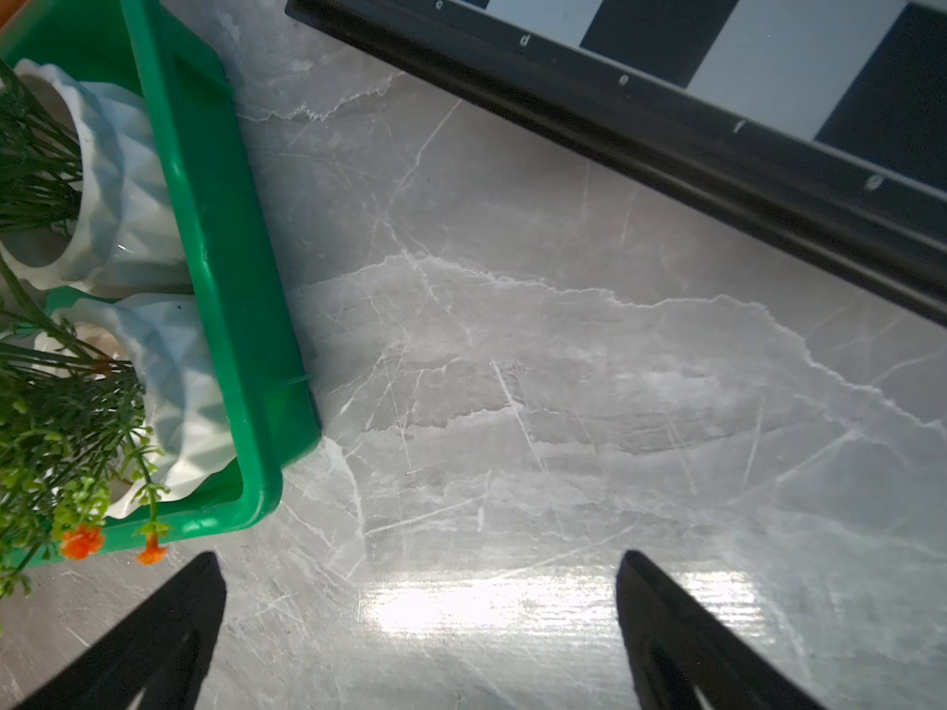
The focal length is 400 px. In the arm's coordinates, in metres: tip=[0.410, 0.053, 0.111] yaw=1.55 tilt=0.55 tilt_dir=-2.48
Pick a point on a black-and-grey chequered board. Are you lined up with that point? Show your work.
Black-and-grey chequered board: pixel (785, 61)
Going straight down, the gripper lands at: (496, 453)
Gap right in the picture ~ 0.086 m
Gap up in the picture ~ 0.125 m
Picture right, in the arm's axes = (cos(yaw), sin(yaw)) = (cos(1.55), sin(1.55)) = (0.021, 1.000)
Picture up, in the arm's axes = (-sin(yaw), cos(yaw)) = (-1.000, 0.021)
Move = gap right * picture right + gap up * picture up = 0.086 * (0.021, 1.000) + 0.125 * (-1.000, 0.021) = (-0.123, 0.089) m
Goal = tip + move = (0.410, 0.053) + (-0.123, 0.089) = (0.287, 0.142) m
Distance to move = sqrt((-0.123)**2 + 0.089**2) = 0.152 m
Lined up (within 0.02 m)? 0.152 >= 0.02, so no
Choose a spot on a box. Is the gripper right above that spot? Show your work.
Box: pixel (231, 245)
Going straight down, the gripper lands at: (496, 453)
Gap right in the picture ~ -0.117 m
Gap up in the picture ~ 0.090 m
Picture right, in the arm's axes = (cos(yaw), sin(yaw)) = (cos(1.55), sin(1.55)) = (0.021, 1.000)
Picture up, in the arm's axes = (-sin(yaw), cos(yaw)) = (-1.000, 0.021)
Move = gap right * picture right + gap up * picture up = -0.117 * (0.021, 1.000) + 0.090 * (-1.000, 0.021) = (-0.092, -0.115) m
Goal = tip + move = (0.410, 0.053) + (-0.092, -0.115) = (0.318, -0.062) m
Distance to move = sqrt((-0.092)**2 + (-0.115)**2) = 0.147 m
Lined up (within 0.02 m)? 0.147 >= 0.02, so no
